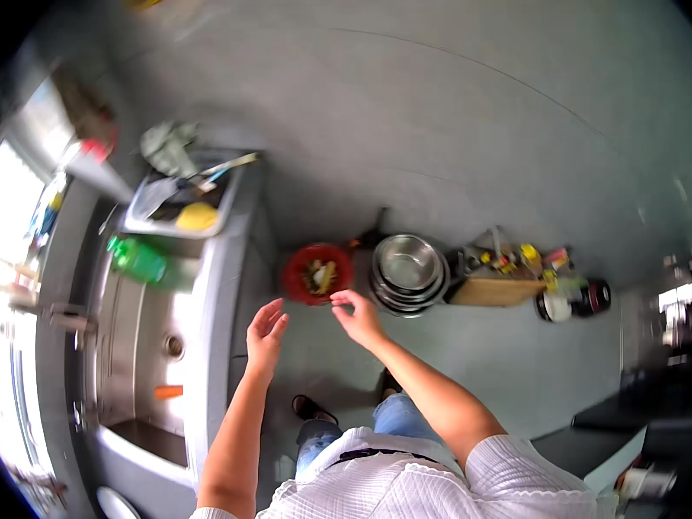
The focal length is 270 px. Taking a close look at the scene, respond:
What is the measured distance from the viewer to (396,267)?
1.145 m

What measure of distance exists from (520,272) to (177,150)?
1.491 m

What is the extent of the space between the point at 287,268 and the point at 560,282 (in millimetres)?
1710

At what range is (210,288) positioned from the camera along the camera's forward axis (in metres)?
0.593

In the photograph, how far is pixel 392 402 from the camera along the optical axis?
0.740 meters

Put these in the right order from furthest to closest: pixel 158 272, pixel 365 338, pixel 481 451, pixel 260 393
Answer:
pixel 158 272 > pixel 365 338 > pixel 260 393 > pixel 481 451

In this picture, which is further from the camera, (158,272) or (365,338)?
(158,272)

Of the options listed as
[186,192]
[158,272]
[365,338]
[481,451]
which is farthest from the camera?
[158,272]

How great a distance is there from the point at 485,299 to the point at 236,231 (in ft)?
3.952

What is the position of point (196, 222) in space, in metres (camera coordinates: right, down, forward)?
(-0.389, -0.099, 0.608)

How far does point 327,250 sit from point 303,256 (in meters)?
0.109

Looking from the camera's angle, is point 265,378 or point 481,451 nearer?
point 481,451

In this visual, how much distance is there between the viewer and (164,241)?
2.653ft

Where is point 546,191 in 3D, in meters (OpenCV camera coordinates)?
(0.798, -0.286, 0.824)

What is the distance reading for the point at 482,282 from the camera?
1.135 meters

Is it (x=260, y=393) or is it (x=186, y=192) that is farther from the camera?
(x=186, y=192)

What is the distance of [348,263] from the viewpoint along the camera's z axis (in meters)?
1.205

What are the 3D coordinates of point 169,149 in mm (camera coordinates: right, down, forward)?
(-403, -249, 469)

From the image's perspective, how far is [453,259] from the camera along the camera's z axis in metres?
1.183

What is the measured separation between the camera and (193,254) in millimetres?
857

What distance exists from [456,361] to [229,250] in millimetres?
1309

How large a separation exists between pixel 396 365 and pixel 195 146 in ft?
2.040

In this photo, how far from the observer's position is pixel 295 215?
1.068m
